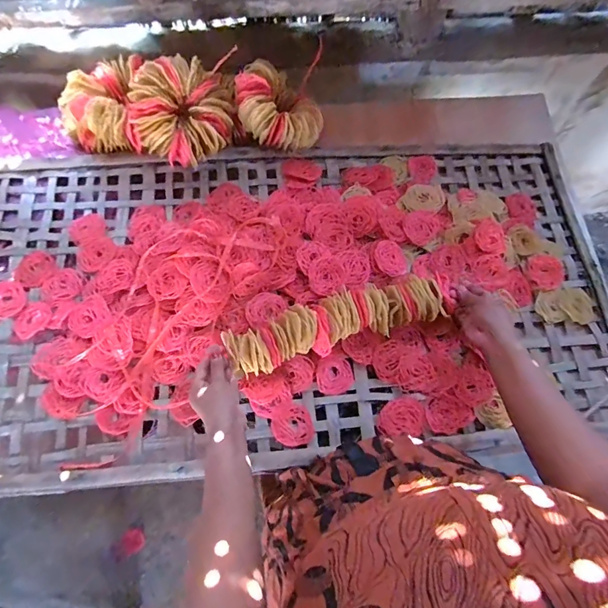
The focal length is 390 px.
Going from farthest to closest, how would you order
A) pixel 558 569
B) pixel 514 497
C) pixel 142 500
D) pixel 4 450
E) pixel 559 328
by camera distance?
pixel 142 500 → pixel 559 328 → pixel 4 450 → pixel 514 497 → pixel 558 569

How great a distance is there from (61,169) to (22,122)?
0.561 ft

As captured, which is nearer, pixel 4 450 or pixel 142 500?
pixel 4 450

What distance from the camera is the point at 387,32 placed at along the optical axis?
2.795ft

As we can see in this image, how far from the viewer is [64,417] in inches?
23.57

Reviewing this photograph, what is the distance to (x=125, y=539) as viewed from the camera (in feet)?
3.920

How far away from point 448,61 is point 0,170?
95.3 cm

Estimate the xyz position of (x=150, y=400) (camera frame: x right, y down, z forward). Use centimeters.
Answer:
(-24.2, 15.2, 60.9)

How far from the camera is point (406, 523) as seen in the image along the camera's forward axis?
0.295 metres

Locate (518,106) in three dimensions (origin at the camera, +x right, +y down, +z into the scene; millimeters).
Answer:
(466, -428, 834)

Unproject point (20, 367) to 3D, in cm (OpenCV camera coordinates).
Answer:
(-45.2, 10.1, 61.5)

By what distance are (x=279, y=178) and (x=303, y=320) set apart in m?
0.326

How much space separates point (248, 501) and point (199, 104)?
0.653m

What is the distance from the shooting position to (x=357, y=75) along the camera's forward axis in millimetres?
901

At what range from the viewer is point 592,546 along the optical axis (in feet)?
0.809

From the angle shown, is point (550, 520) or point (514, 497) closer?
point (550, 520)

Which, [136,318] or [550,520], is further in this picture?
[136,318]

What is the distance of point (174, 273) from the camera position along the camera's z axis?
2.073 feet

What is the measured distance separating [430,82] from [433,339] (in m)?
0.627

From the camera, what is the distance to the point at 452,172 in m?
0.789

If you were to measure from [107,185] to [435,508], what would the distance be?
75.8 centimetres

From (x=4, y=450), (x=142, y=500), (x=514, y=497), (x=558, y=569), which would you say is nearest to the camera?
(x=558, y=569)

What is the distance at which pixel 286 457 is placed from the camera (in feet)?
1.923
